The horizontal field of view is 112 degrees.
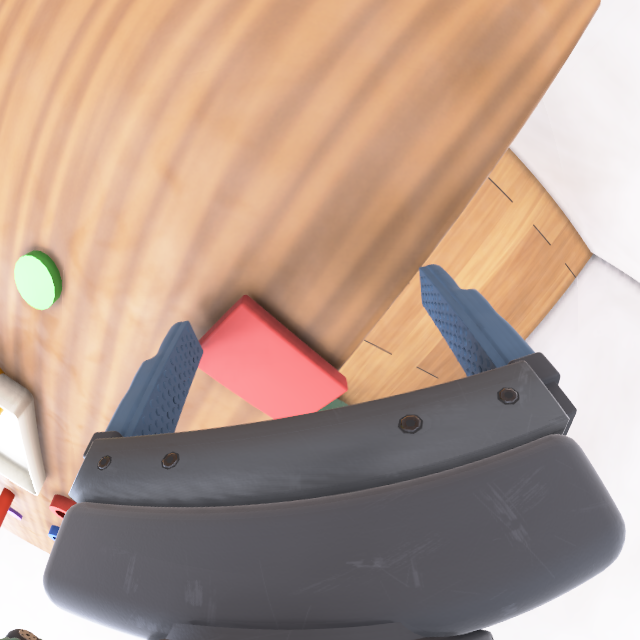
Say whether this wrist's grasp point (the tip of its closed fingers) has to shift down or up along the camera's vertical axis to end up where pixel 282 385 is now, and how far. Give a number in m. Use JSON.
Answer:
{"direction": "down", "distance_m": 0.041}

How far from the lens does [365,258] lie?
0.517 feet

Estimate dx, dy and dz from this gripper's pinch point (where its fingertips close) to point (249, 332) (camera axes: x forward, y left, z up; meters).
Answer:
(0.009, 0.028, -0.010)

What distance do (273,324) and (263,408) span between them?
5.8cm

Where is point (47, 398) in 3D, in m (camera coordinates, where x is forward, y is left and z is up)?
(0.199, 0.224, -0.064)

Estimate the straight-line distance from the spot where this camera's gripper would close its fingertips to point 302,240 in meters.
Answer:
0.033

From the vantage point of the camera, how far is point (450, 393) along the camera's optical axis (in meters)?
0.061

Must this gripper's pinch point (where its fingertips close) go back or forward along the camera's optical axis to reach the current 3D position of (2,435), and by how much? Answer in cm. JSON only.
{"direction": "forward", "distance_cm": 7.2}

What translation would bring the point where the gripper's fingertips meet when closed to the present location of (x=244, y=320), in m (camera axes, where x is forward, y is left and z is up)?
(0.006, 0.030, -0.004)

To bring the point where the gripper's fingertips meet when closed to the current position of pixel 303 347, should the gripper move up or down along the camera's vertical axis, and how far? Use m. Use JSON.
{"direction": "down", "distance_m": 0.019}

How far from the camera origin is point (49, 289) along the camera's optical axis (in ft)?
0.475

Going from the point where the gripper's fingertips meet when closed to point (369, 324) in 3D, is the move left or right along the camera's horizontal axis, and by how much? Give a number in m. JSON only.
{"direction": "right", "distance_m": 0.034}

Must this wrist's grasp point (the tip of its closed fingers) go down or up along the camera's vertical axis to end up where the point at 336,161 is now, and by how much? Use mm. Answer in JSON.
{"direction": "up", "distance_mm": 66}

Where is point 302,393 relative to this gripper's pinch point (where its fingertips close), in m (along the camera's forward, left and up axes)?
(0.032, 0.003, -0.046)

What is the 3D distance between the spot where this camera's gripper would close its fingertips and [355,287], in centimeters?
3.1

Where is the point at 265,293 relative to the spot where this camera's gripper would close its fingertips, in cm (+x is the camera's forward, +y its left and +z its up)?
(1.2, 2.0, 0.9)

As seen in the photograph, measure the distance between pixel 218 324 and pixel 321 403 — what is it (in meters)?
0.076

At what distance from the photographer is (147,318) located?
0.551ft

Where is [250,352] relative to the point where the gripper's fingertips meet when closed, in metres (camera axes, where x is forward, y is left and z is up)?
(0.016, 0.029, -0.021)

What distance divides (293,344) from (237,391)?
0.152 ft
